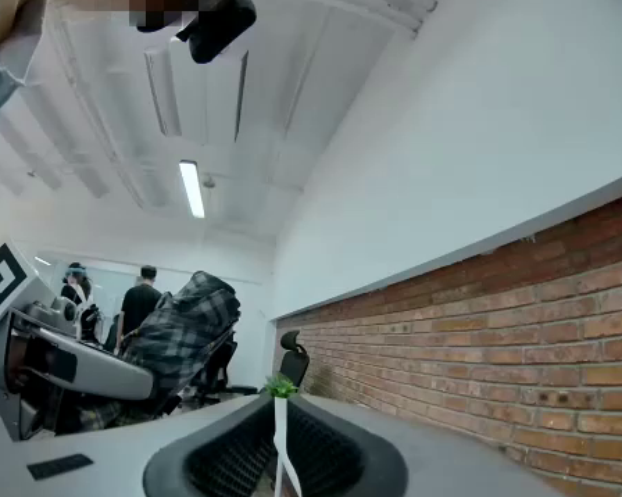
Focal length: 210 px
quick check: the point at x=113, y=251 or the point at x=379, y=343 closer to cam? Answer in a sentence.
Weighing the point at x=113, y=251 against the point at x=379, y=343 for camera distance, the nearer is the point at x=379, y=343.
How much distance separates the camera from the point at x=140, y=139 (m)? Answer in a sentence.
Looking through the camera, the point at x=140, y=139 is about 2.27 m away.
Work out which of the point at x=89, y=261 and the point at x=376, y=210 is closer to the camera. Answer in a sentence.
The point at x=89, y=261 and the point at x=376, y=210 differ in depth, and the closer of them is the point at x=376, y=210.
